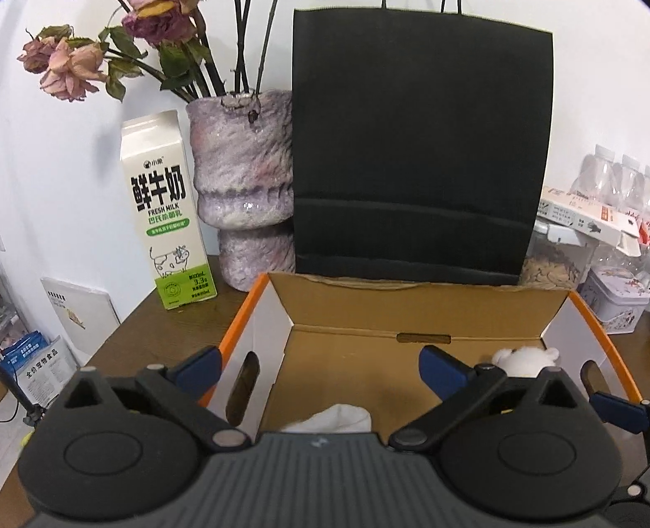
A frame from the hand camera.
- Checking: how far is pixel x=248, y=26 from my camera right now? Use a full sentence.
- The distance from the camera to pixel x=248, y=26 is 32.1 centimeters.
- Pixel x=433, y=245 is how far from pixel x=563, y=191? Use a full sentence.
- The Euclidean distance from pixel x=563, y=191 to pixel x=433, y=245 measures 21.6 centimeters.
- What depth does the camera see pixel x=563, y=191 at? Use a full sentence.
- Pixel x=563, y=191 lies at roughly 31.2 centimeters from the camera.
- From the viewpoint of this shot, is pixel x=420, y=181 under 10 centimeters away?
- No
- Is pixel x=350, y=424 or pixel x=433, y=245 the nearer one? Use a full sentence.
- Comparing pixel x=350, y=424 and pixel x=433, y=245, the smaller distance from the camera belongs to pixel x=350, y=424.
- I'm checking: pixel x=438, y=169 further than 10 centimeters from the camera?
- Yes
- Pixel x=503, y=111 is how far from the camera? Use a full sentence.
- The z-distance from the camera to pixel x=503, y=111 is 22.6 centimeters.
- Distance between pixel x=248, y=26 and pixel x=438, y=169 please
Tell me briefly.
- Straight-line distance, pixel x=248, y=26 to pixel x=438, y=169: 31.9 centimeters.
